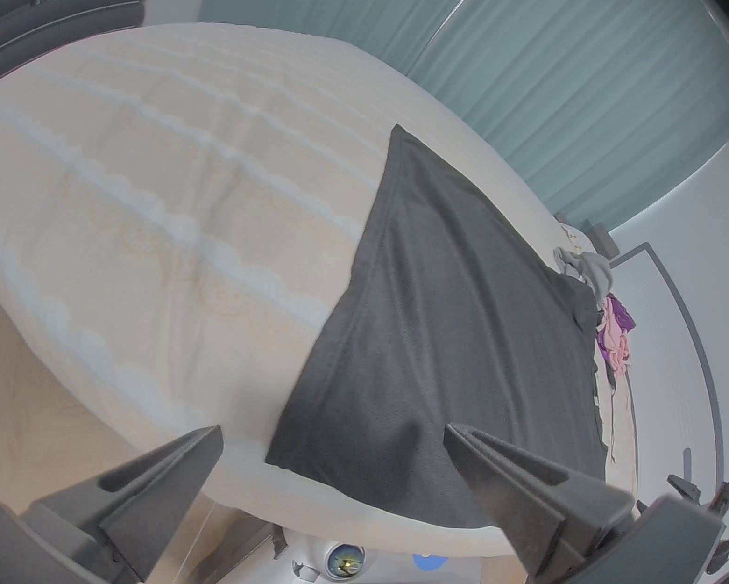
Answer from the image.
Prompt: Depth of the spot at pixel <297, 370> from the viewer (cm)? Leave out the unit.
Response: 10.8

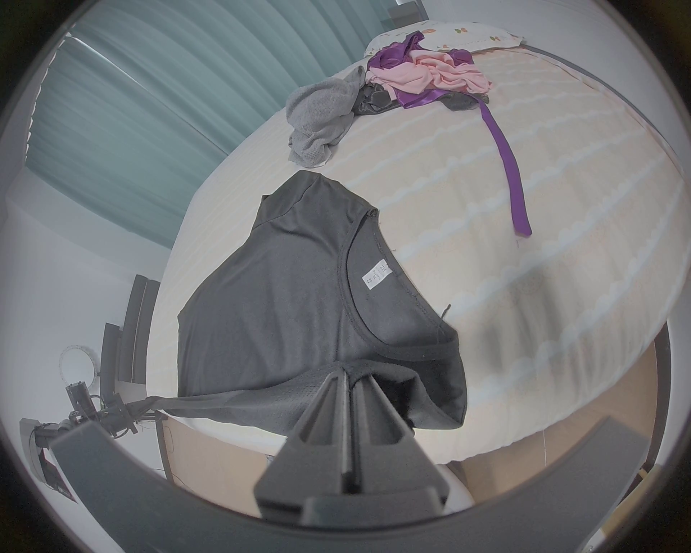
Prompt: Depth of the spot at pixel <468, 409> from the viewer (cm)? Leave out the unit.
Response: 12.0

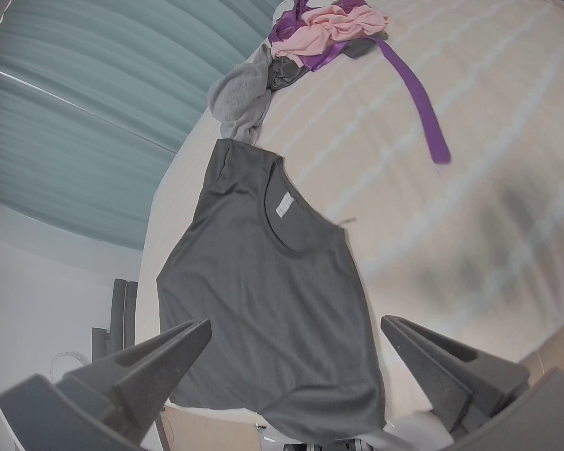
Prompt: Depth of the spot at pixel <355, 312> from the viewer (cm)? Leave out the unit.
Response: 14.7

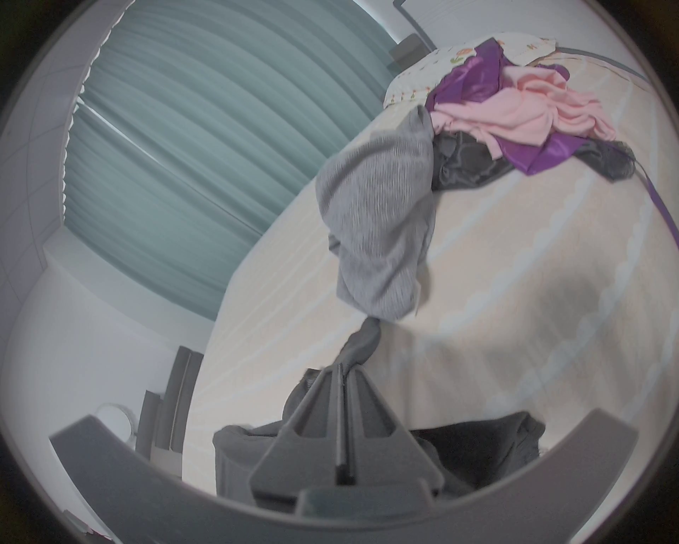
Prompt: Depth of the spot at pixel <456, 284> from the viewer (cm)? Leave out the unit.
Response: 15.5

